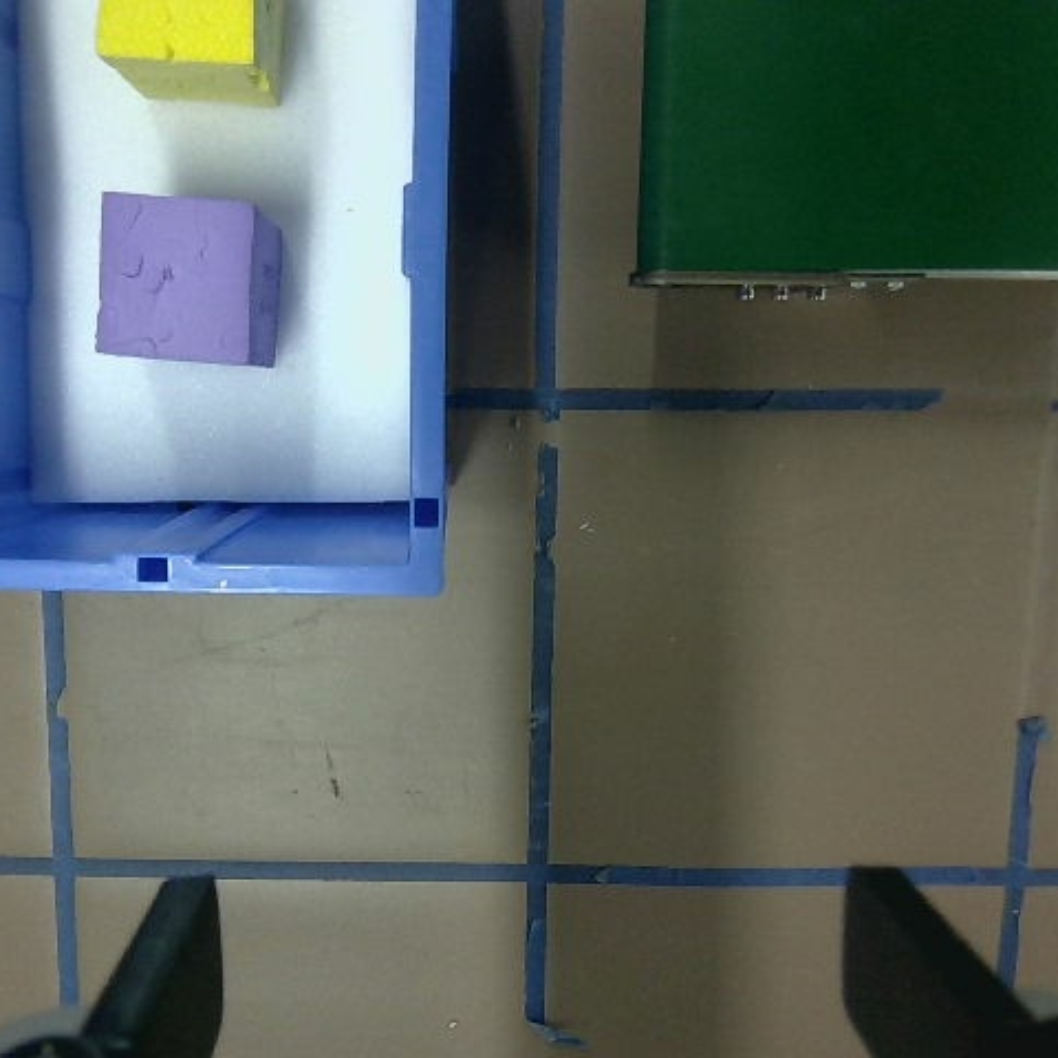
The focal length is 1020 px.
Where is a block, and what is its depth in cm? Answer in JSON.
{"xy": [190, 265], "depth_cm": 38.7}
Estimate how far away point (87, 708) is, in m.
0.512
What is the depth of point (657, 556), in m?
0.492
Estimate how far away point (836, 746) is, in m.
0.504
